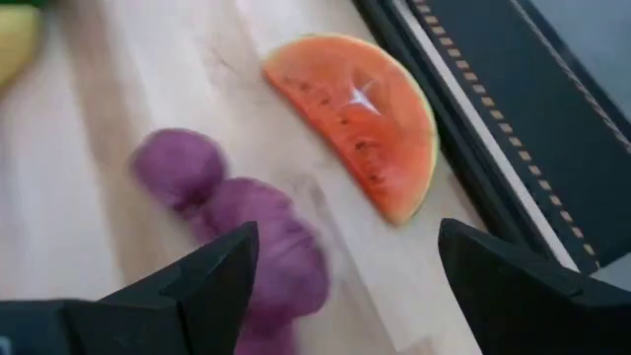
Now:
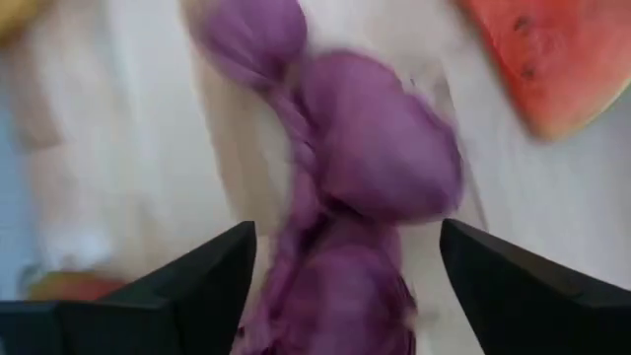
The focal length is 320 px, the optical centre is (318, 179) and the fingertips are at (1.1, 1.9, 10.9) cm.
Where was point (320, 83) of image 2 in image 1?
[226, 204]
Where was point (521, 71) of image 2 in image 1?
[369, 176]
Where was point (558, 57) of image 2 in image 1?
[388, 165]
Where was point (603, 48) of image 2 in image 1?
[411, 159]
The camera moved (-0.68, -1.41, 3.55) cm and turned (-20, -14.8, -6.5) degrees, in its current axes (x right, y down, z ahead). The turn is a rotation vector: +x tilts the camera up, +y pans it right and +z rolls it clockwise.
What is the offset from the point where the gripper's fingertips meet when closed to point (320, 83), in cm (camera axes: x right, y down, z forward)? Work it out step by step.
In image 1: (226, 204)
Lens distortion: small, but the parallax is too slight for a reliable depth
Depth ≈ 12.5 cm
Right of the camera = (x − centre x) × depth ÷ focal length = (320 − 318) × 12.5 ÷ 320 = 0.1 cm
Down from the camera = (y − centre y) × depth ÷ focal length = (83 − 179) × 12.5 ÷ 320 = -3.8 cm
Offset = (right, down, depth) − fingertips = (0.1, -3.8, 12.5) − (1.1, 1.9, 10.9) = (-1.0, -5.7, 1.6) cm
If I closed now, would that point be between the fingertips? no
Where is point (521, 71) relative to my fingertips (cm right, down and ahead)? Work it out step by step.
In image 1: (369, 176)
Lens distortion: small
With the camera's turn undone = (369, 176) rotated by (20, 14.8, 6.5) degrees = (474, 66)
Disparity in x = 474 − 521 = -47 px
Pixels from centre = 474 − 318 = 156 px
Depth = (focal length × move right − pixels from centre × move ahead) ÷ disparity = (320 × (-0.68) − 156 × 3.55) ÷ (-47) = (-217.6 − 553.8) ÷ (-47) = -771.4 ÷ (-47) = 16.4 cm
Right of the camera = (x − centre x) × depth ÷ focal length = (521 − 318) × 16.4 ÷ 320 = 10.4 cm
Down from the camera = (y − centre y) × depth ÷ focal length = (71 − 179) × 16.4 ÷ 320 = -5.5 cm
Offset = (right, down, depth) − fingertips = (10.4, -5.5, 16.4) − (1.1, 1.9, 10.9) = (9.3, -7.4, 5.5) cm
If I closed now, would that point be between the fingertips? no
